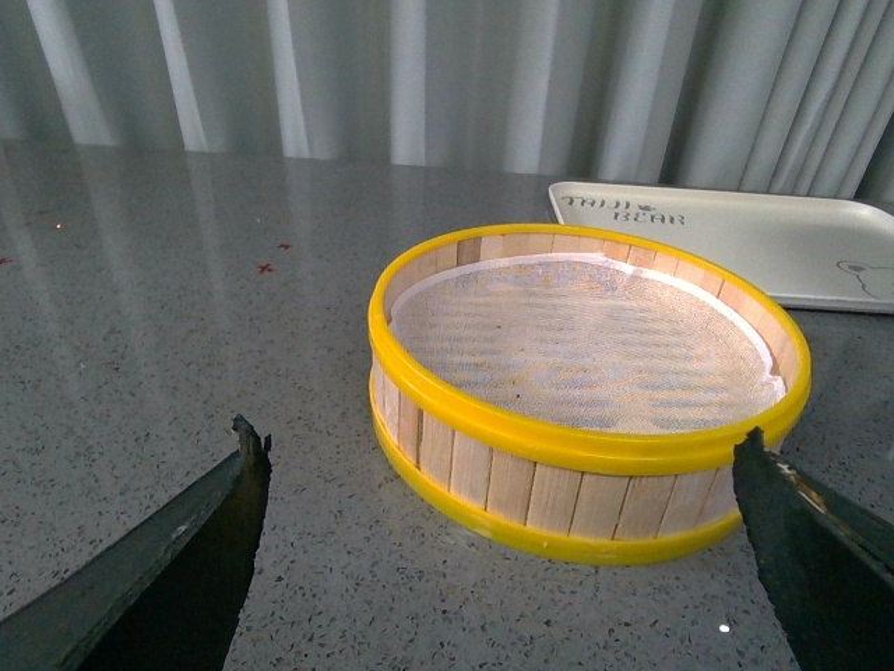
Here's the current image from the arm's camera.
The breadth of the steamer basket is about 177 millimeters.
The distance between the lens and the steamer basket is 215 millimeters.
